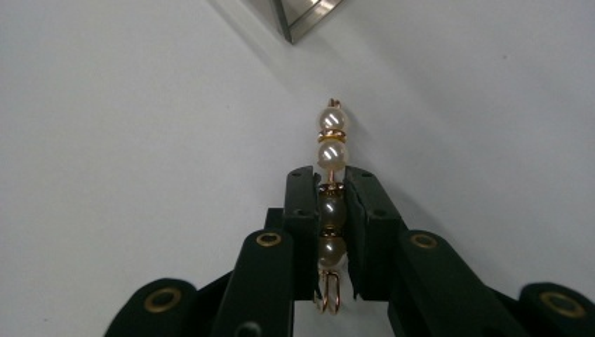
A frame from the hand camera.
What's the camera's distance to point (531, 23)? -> The depth is 0.120 m.
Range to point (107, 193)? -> Estimated at 0.124 m.
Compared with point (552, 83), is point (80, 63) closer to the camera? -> Nope.
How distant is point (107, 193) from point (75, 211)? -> I'd say 0.015 m.
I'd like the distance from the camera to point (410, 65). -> Looks like 0.122 m.
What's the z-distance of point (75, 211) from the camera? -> About 0.124 m.
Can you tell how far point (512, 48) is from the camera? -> About 0.119 m from the camera.
